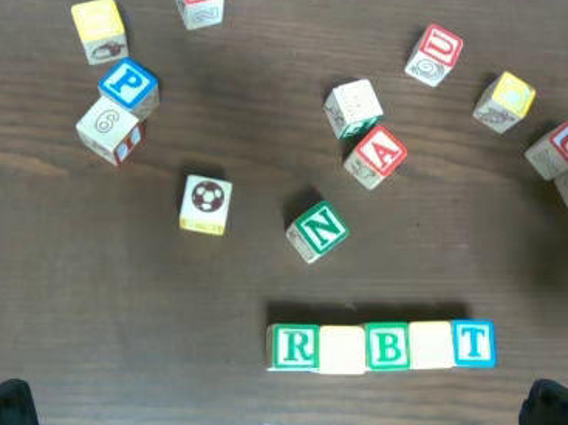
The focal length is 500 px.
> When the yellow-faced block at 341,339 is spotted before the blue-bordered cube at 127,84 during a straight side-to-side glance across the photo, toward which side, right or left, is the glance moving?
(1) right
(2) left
2
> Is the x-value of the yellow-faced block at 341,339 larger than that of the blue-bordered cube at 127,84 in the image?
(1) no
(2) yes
2
